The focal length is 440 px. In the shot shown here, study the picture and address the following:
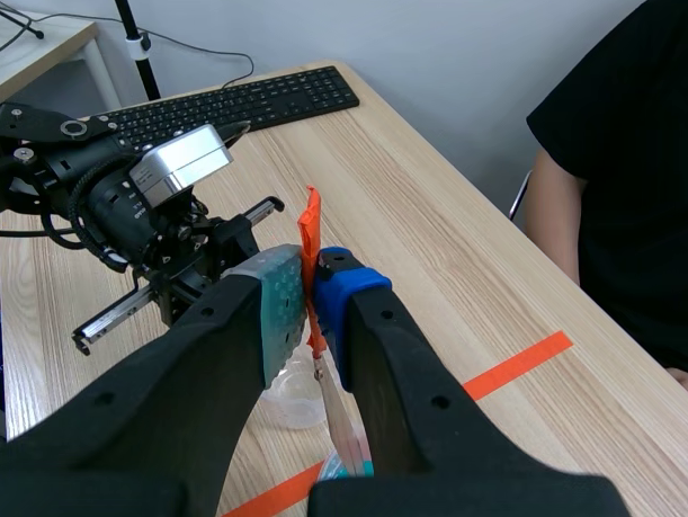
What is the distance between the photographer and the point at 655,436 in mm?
415

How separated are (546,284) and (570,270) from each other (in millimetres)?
139

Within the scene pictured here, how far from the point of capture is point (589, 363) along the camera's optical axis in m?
0.463

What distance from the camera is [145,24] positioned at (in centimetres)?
90.7

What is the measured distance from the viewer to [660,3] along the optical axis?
50.8 cm

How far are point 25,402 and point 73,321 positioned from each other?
0.304 ft

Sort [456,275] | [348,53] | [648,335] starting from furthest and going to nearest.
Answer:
[348,53], [648,335], [456,275]

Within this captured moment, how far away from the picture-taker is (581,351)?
472mm

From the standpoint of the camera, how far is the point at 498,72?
0.808m

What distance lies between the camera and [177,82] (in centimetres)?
100.2

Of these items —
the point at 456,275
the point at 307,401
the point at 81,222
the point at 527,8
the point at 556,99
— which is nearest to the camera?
the point at 81,222

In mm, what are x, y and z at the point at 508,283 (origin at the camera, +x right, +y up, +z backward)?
(199, -30, -530)

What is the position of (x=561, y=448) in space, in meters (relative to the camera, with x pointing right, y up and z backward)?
(0.205, -0.179, -0.408)

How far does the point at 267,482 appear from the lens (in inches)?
15.35

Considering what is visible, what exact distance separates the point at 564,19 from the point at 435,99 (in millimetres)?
260

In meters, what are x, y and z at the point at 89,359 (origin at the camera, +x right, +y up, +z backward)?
(-0.266, -0.106, -0.463)

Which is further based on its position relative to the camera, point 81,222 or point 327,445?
point 327,445

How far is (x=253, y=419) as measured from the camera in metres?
0.424

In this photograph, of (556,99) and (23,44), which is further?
(23,44)

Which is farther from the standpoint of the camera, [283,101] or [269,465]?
[283,101]

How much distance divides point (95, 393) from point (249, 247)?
0.229 metres

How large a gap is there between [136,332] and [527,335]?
430 millimetres

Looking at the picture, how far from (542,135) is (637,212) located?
18.7cm
